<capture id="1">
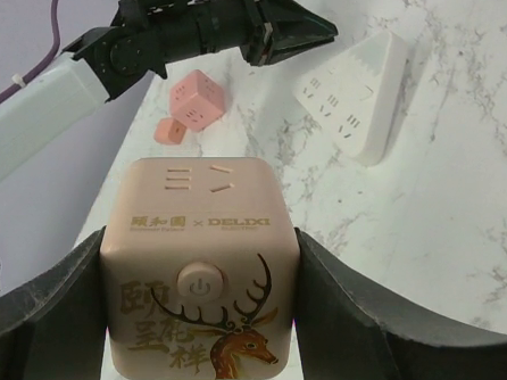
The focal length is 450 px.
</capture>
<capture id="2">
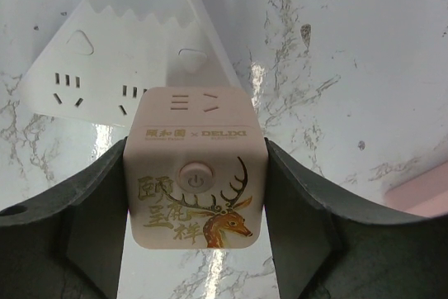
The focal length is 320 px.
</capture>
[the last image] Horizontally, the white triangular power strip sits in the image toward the left.
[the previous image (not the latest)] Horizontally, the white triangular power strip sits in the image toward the right.
